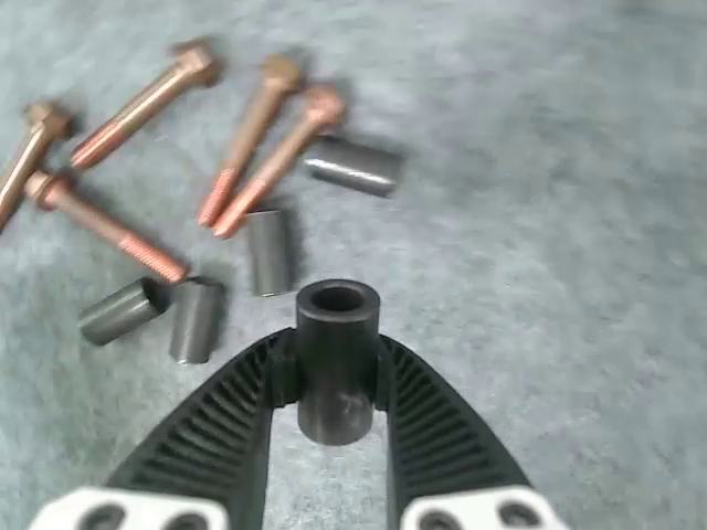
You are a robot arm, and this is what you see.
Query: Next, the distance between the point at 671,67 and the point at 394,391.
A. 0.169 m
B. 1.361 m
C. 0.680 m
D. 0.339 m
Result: A.
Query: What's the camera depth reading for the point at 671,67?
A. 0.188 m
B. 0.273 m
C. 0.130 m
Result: A.
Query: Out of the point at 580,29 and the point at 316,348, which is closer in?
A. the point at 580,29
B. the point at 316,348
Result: B.
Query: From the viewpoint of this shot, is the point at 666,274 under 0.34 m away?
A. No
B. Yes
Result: B.
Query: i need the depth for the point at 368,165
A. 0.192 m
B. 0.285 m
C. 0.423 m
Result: A.
